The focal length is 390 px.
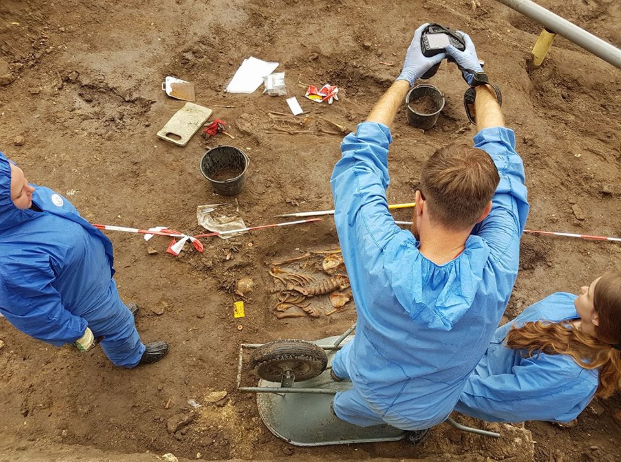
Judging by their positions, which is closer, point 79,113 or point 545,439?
point 545,439

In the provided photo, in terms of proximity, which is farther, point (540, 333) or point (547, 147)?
point (547, 147)

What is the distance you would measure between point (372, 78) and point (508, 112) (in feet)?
7.44

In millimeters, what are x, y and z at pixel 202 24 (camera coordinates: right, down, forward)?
(-1932, -3683, 7051)

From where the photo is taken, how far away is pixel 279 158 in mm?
5621

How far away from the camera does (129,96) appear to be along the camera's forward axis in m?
6.14

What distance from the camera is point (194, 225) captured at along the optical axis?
5.06 meters

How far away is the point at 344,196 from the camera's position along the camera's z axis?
2344 millimetres

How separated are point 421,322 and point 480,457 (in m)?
2.34

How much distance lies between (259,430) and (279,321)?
127 centimetres

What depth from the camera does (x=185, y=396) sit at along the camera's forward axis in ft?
12.9

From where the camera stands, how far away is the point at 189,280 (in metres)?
4.71

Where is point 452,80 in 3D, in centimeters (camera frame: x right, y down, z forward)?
(242, -257, 673)

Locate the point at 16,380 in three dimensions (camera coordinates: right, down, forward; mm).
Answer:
(-2860, 1453, 3834)

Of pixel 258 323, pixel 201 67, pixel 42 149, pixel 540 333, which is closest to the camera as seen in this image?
pixel 540 333

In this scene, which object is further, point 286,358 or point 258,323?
point 258,323

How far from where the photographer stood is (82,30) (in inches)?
263

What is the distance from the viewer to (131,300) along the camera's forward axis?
450cm

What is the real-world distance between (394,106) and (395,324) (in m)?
1.65

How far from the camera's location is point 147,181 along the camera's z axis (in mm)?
5355

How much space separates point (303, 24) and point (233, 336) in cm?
595

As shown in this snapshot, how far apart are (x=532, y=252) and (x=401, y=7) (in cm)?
539

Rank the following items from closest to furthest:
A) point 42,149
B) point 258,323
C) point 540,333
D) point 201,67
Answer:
point 540,333
point 258,323
point 42,149
point 201,67
